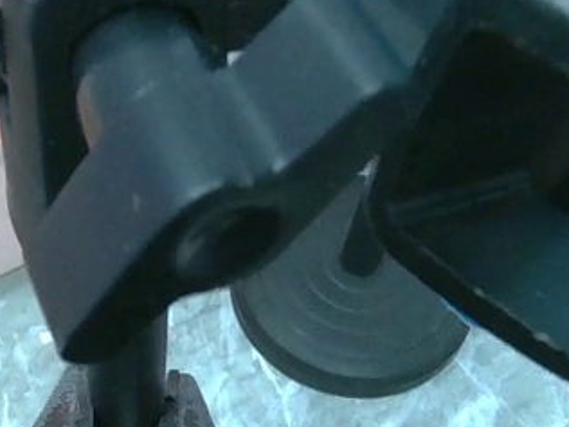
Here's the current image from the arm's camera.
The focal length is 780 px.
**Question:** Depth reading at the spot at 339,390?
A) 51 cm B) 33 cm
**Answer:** B

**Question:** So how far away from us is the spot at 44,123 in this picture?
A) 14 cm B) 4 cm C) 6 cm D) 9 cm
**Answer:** C

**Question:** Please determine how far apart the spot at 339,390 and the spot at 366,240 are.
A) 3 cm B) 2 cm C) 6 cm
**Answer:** C

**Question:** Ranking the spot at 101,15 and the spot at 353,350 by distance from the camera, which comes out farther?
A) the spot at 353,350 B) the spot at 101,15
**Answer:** A

